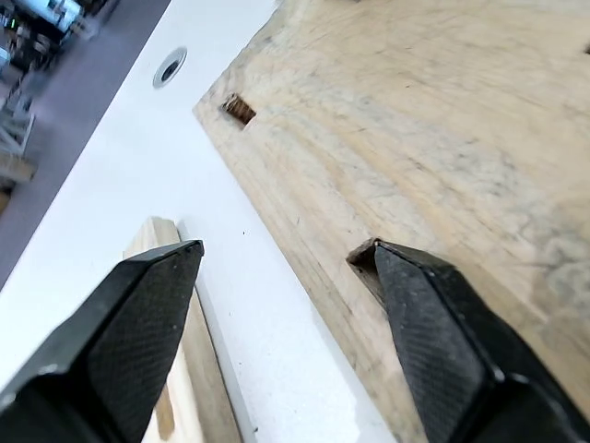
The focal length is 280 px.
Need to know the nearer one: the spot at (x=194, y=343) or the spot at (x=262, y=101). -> The spot at (x=194, y=343)
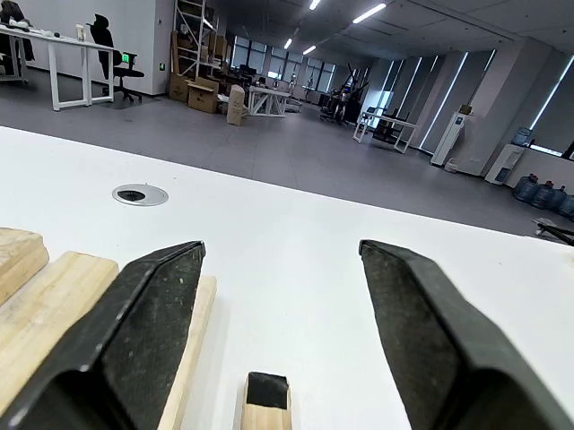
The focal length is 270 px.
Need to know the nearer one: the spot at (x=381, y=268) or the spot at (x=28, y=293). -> The spot at (x=381, y=268)
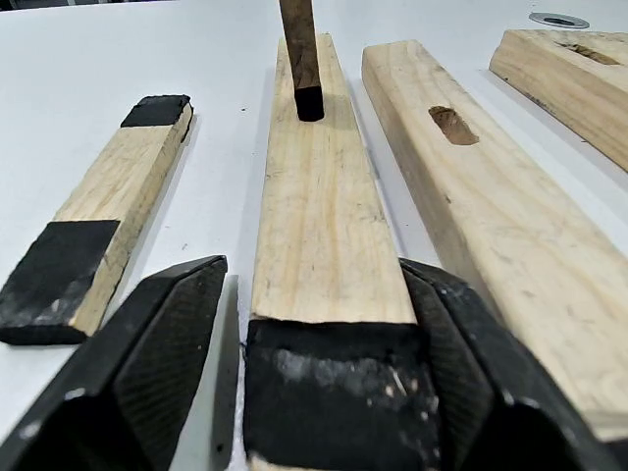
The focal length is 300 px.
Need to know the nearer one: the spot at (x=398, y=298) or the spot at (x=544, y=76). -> The spot at (x=398, y=298)
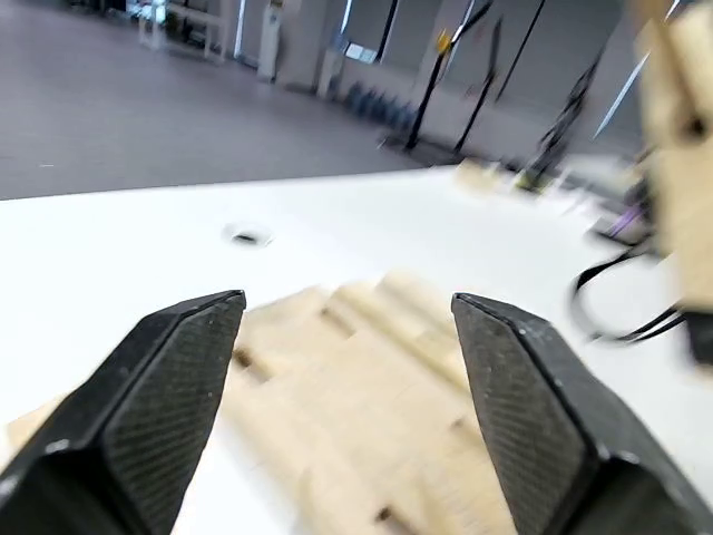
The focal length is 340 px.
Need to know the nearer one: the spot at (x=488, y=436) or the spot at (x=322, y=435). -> The spot at (x=488, y=436)
